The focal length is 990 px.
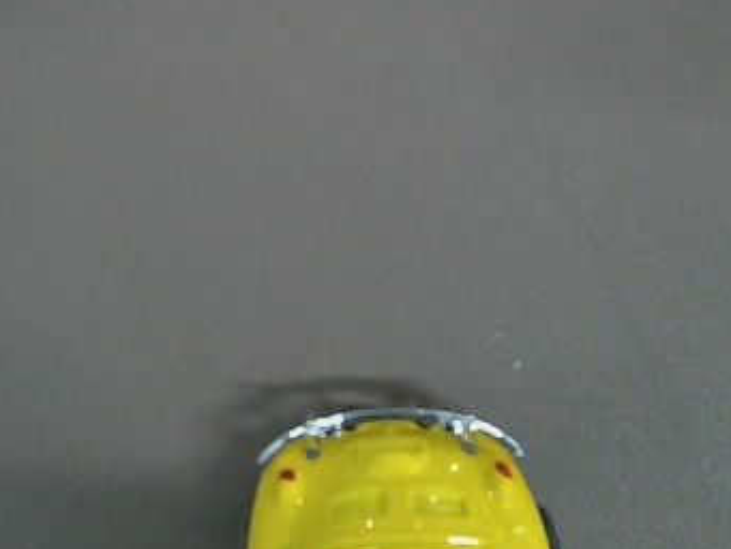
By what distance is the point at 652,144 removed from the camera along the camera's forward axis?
0.570 feet

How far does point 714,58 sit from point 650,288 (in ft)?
0.133

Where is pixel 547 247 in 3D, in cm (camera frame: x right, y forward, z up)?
(3.1, 17.3, 0.5)

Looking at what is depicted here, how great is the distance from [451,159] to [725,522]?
0.076 m

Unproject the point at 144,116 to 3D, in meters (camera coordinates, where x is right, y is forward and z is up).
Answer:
(-0.039, 0.170, 0.028)

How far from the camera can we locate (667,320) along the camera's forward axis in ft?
0.567

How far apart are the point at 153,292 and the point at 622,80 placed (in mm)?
89

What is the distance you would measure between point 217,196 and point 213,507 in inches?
2.12

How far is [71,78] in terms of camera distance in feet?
0.558

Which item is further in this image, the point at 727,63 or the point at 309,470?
the point at 727,63

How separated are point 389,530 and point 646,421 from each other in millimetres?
54

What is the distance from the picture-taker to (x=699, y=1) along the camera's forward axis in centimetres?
17.4

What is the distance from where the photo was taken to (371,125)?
0.172 m

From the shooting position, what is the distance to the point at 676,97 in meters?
0.174

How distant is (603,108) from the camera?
17.3 cm

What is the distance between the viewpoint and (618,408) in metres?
0.172

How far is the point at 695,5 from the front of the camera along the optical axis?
6.86 inches

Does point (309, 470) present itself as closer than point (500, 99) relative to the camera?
Yes

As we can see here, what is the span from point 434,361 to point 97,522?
0.064 metres

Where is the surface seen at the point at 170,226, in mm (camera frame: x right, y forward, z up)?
(-34, 170, 8)
